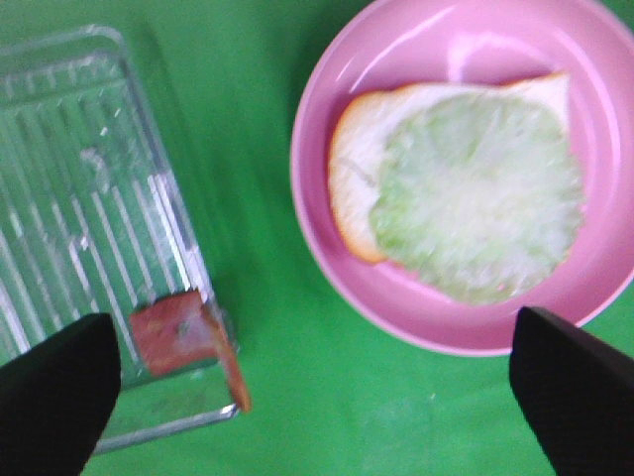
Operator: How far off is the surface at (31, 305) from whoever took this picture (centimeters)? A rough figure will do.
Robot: 27
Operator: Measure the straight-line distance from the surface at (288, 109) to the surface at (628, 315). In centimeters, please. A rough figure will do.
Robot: 24
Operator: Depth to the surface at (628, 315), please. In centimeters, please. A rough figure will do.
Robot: 30
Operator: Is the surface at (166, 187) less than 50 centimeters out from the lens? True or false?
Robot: true
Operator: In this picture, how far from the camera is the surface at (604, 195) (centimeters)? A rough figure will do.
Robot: 28
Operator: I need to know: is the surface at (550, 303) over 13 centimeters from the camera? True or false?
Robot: true
